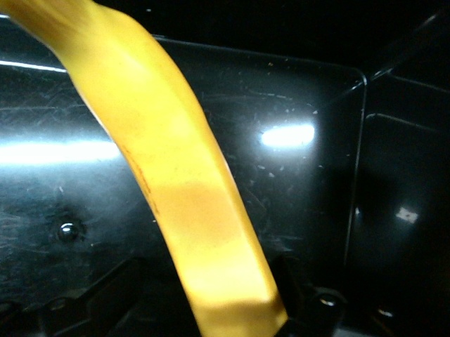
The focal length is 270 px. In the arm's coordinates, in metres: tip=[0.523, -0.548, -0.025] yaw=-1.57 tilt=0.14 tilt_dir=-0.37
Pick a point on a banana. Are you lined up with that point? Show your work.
Banana: at (133, 88)
Where the gripper would land: (210, 274)
Offset right in the picture ≈ -0.025 m
Offset up in the picture ≈ 0.090 m
Picture right, in the arm's axes = (cos(yaw), sin(yaw)) = (cos(-1.57), sin(-1.57)) = (0.001, -1.000)
Picture up, in the arm's axes = (-sin(yaw), cos(yaw)) = (1.000, 0.001)
Move = offset right × picture right + offset up × picture up = -0.025 × (0.001, -1.000) + 0.090 × (1.000, 0.001) = (0.090, 0.025) m
Goal = tip + move = (0.523, -0.548) + (0.090, 0.025) = (0.613, -0.523) m
Length of the move = √(0.090² + 0.025²) = 0.093 m
Lined up (within 0.02 m)? 0.093 ≥ 0.02, so no
